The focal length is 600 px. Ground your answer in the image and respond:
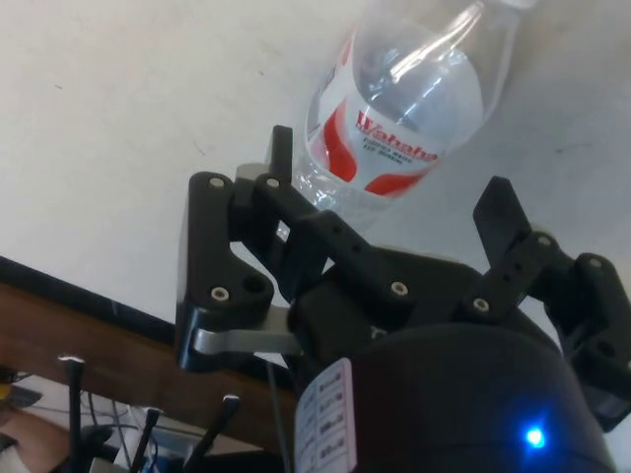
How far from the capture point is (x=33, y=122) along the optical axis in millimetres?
379

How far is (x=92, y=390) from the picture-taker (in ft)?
3.644

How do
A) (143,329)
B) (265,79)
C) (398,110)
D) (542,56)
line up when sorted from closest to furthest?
(398,110), (542,56), (265,79), (143,329)

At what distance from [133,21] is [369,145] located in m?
0.137

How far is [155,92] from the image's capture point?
1.104 ft

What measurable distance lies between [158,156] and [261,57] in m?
0.119

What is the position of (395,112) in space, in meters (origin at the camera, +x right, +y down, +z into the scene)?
(0.031, -0.053, 0.238)

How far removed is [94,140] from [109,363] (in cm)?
63.1

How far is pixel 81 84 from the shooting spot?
0.341 meters

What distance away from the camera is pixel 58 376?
1.063 m

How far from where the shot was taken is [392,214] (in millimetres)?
400

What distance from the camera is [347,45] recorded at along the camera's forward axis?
0.255 m

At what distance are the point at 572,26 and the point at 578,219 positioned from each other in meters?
0.146

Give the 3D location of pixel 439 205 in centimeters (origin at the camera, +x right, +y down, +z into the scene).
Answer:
(7.8, -2.7, 38.3)

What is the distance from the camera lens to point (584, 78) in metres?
0.281

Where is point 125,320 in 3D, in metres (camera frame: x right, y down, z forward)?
(-0.252, 0.097, 0.795)

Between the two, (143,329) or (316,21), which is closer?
(316,21)

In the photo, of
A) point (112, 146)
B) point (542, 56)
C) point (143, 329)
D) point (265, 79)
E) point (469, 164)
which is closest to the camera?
point (542, 56)

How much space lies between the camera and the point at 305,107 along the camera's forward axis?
0.327m

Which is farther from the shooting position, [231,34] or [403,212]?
[403,212]

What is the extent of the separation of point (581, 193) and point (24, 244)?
45.1cm

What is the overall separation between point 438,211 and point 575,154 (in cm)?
9.2
